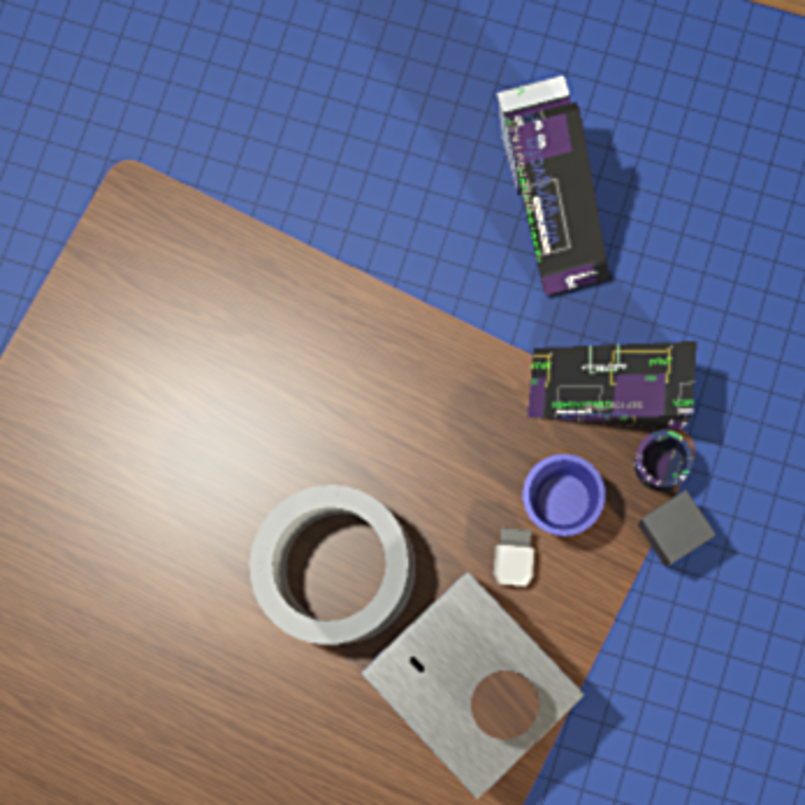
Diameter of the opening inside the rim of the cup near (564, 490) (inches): 2 inches
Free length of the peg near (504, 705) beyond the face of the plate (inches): 1 inch
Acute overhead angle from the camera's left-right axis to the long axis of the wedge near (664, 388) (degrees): 6°
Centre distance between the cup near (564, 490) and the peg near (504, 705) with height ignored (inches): 6 inches
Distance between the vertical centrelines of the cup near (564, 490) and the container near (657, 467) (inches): 3 inches
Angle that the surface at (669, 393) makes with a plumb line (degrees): 60°
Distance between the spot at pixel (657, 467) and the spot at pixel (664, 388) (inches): 3 inches
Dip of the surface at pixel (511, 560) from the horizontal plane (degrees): 2°
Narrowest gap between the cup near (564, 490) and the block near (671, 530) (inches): 1 inch
